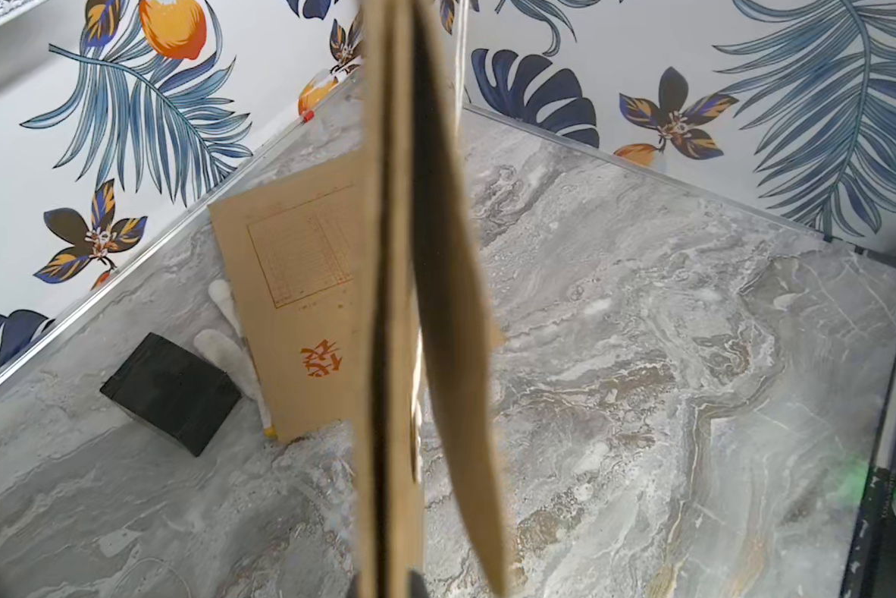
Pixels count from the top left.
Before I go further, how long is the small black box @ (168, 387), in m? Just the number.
0.106
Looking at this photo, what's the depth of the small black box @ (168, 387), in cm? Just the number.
46.2
